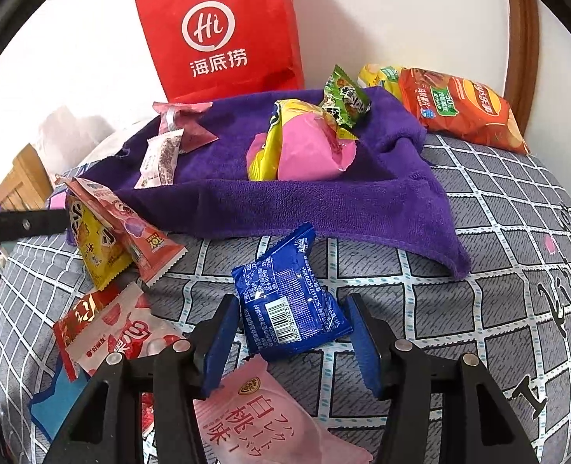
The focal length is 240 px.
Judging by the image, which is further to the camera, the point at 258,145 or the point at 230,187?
the point at 258,145

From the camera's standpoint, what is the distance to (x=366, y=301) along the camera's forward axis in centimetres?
11.6

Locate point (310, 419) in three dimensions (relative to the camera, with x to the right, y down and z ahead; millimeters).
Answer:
(10, 80, 79)

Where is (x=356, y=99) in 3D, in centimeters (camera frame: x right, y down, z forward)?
(7.2, -13.8, 21.4)

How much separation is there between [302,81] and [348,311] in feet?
1.300

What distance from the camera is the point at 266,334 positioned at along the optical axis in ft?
0.348

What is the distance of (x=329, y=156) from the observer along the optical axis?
4.79 inches

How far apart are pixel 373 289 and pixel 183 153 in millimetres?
252

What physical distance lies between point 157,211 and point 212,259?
0.059 metres

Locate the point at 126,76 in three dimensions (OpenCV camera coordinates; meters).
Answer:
(-0.375, -0.367, 0.379)

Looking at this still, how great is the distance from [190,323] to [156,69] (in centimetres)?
39.8

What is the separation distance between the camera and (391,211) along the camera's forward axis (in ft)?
0.410

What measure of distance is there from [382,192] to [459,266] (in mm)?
63

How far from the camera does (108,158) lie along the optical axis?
222mm

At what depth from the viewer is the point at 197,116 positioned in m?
0.259

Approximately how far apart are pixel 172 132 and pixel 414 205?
0.249 m

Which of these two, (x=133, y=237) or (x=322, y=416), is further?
(x=133, y=237)

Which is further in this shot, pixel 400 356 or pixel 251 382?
pixel 251 382

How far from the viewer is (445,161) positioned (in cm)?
18.9

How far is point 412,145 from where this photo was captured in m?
0.157

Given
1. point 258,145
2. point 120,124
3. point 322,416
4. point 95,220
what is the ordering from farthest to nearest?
1. point 120,124
2. point 258,145
3. point 95,220
4. point 322,416

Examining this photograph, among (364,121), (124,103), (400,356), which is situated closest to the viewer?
(400,356)

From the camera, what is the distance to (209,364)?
0.067 metres
